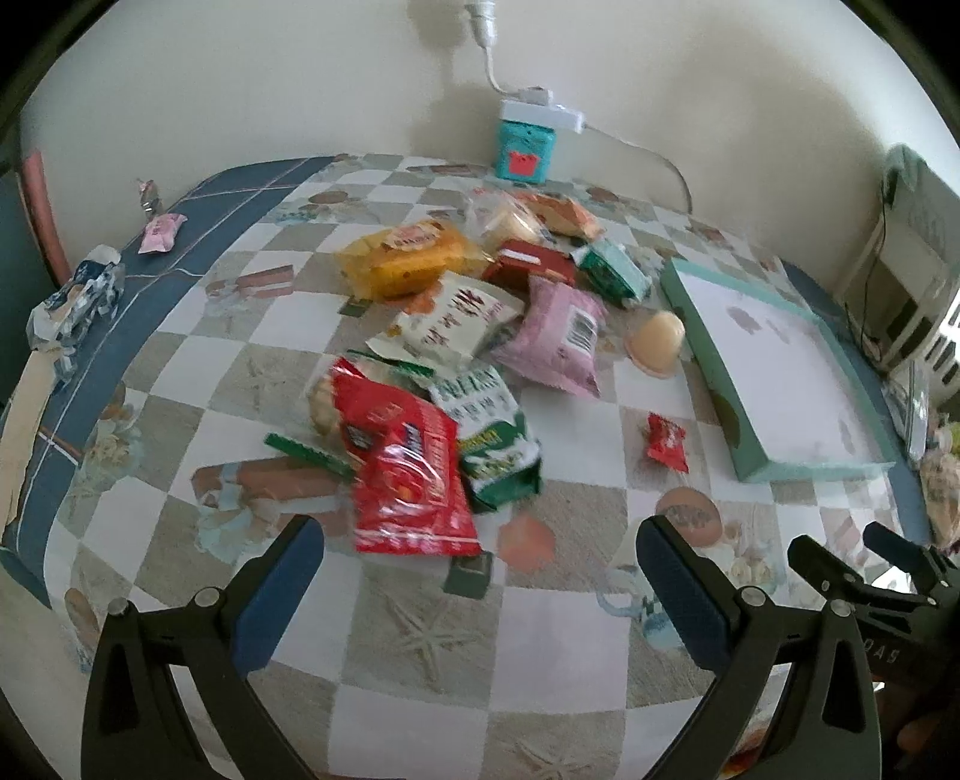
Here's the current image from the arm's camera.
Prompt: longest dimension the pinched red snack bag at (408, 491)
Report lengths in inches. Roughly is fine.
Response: about 3 inches

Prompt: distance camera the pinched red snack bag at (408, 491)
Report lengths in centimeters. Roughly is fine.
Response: about 13 centimeters

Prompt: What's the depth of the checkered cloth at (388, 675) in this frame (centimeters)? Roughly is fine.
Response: about 13 centimeters

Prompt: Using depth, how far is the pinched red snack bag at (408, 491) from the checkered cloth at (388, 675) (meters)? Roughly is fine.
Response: about 0.09 meters

